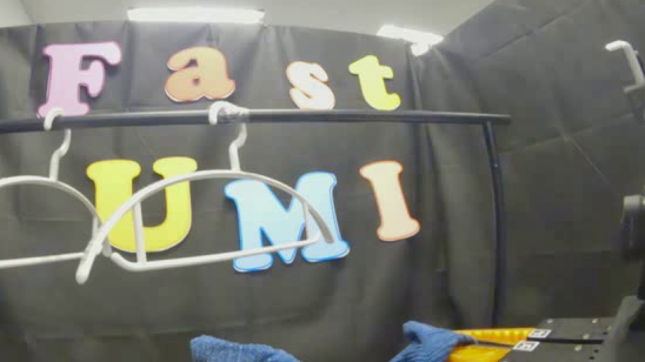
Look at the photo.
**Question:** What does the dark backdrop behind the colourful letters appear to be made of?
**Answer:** Dark fabric or sheeting

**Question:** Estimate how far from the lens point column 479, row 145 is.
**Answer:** 1.31 meters

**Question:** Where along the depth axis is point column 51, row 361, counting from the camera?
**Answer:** 0.67 meters

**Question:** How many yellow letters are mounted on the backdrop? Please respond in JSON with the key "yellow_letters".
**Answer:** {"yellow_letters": 2}

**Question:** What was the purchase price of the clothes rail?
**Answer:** The price of the clothes rail cannot be determined from the photo.

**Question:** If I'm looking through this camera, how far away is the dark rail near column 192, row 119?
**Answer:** 0.41 meters

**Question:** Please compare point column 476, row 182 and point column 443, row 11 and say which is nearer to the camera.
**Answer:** point column 476, row 182

